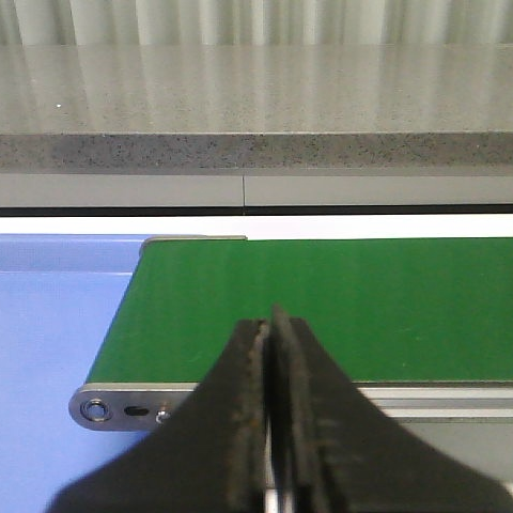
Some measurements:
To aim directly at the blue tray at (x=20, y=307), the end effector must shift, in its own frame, down.
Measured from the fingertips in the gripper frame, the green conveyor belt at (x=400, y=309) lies 0.081 m right, 0.077 m down and 0.177 m forward.
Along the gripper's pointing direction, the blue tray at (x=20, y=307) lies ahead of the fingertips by 0.285 m.
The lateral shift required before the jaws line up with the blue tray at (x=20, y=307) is 0.194 m left.
